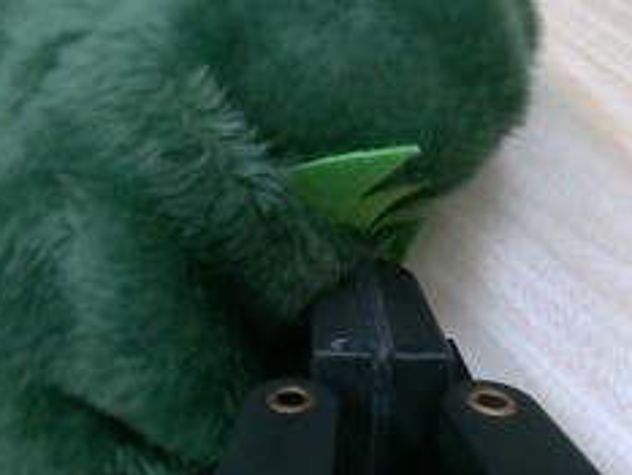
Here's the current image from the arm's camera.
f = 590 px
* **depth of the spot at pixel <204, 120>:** 77 millimetres
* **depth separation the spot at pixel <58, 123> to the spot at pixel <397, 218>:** 28 millimetres
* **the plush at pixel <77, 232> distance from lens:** 73 millimetres
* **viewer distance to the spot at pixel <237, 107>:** 79 millimetres
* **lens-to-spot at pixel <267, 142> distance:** 81 millimetres
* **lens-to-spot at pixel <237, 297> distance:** 83 millimetres
